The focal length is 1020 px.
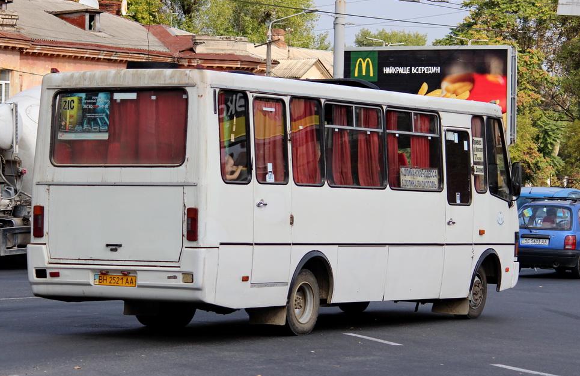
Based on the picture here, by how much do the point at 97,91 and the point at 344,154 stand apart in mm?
2934

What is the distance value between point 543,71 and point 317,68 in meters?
20.1

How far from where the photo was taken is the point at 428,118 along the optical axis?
13034 millimetres

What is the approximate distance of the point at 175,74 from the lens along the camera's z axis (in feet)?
33.0

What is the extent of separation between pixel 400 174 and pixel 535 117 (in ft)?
167

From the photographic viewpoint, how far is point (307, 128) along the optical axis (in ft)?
36.7

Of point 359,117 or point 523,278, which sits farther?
point 523,278

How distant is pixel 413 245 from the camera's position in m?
12.7

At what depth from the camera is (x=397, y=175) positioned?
12.4m

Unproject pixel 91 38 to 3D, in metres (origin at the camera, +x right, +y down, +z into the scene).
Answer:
(-9.62, -7.26, 49.42)

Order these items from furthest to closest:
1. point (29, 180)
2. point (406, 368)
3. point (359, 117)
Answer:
point (29, 180) > point (359, 117) > point (406, 368)

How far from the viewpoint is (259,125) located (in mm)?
10557

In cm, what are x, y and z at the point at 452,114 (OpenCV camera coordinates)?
(215, -98, 1348)

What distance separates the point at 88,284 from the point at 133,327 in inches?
69.0

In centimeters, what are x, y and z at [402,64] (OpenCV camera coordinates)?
(409, -446, 3680)

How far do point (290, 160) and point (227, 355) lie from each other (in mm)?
2370

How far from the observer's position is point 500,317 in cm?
1437

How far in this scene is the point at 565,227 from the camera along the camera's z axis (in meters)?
22.8

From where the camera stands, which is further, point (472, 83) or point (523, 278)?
point (472, 83)

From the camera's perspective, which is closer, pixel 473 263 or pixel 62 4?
pixel 473 263

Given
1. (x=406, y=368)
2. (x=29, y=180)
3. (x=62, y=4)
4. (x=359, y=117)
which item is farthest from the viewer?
(x=62, y=4)

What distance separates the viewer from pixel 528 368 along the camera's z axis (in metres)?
9.60

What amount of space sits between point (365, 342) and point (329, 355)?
1.19 m
